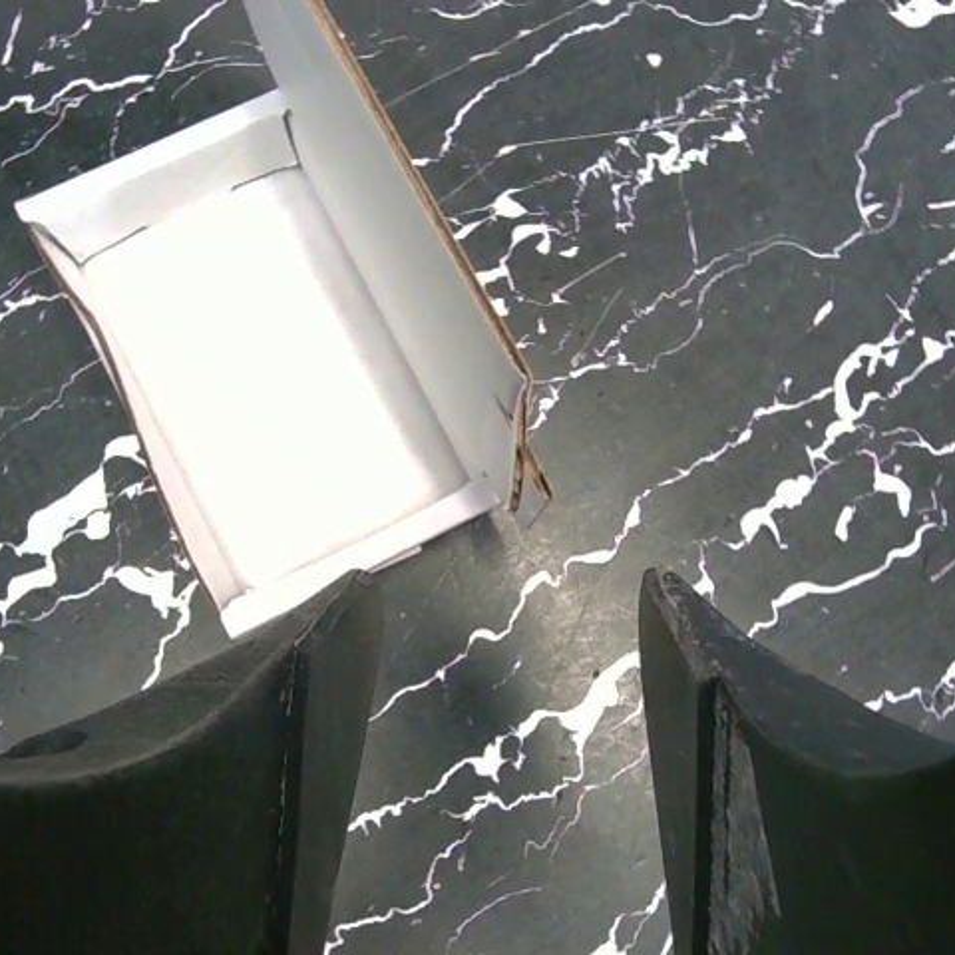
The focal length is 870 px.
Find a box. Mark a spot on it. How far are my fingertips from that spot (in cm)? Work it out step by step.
Where the fingertips would meet: at (505, 588), depth ~ 14.9 cm
Box: at (253, 253), depth ~ 26.3 cm
Ahead = object depth - fingertip depth = 26.3 - 14.9 = 11.4 cm
Right of the fingertips ~ -8.3 cm
Down from the fingertips ~ -8.9 cm
Distance = sqrt(ahead**2 + right**2 + down**2) = sqrt(11.4**2 + (-8.3)**2 + (-8.9)**2) = 16.7 cm
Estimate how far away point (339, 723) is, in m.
0.11
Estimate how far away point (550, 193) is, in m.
0.28
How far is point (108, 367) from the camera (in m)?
0.25
